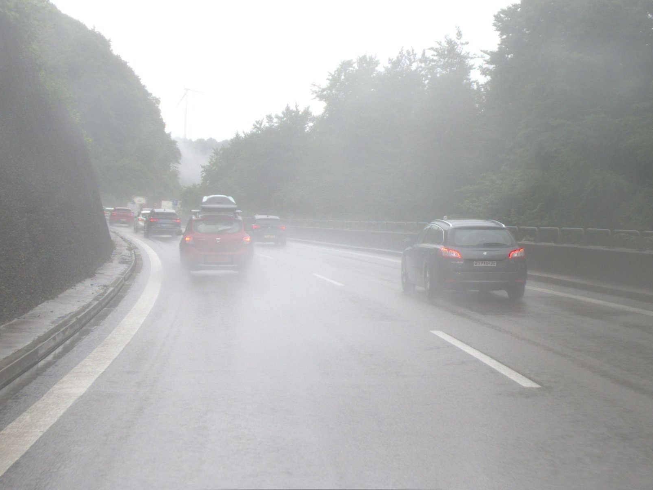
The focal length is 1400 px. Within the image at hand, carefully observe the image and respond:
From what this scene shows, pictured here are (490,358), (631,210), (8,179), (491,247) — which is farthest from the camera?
(631,210)

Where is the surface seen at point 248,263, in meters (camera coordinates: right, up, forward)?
(-1.79, -0.43, 32.05)

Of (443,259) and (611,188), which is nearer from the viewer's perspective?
(443,259)

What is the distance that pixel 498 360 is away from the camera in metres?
14.8

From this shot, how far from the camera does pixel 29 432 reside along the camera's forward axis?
9853 millimetres

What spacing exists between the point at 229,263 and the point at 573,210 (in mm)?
26956

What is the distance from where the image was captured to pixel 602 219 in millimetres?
55443

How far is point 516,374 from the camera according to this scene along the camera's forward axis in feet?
44.0

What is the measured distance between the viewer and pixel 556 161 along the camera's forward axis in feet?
216

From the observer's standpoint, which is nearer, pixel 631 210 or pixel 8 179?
pixel 8 179

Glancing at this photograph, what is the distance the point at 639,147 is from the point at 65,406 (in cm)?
4772

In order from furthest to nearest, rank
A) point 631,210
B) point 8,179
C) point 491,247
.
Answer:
point 631,210, point 491,247, point 8,179

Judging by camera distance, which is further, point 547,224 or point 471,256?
point 547,224

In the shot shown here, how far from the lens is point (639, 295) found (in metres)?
26.0

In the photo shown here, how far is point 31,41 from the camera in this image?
27669mm

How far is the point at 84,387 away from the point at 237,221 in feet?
65.8

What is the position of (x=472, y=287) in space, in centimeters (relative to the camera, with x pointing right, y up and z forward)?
(251, -73, 2401)

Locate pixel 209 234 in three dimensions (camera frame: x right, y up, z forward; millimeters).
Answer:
(-2682, 226, 32028)

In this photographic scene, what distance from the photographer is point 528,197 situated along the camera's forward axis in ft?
193

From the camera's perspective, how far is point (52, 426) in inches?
399

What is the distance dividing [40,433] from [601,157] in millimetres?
51832

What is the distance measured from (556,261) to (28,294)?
9604 mm

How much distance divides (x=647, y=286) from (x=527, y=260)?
4.95 metres
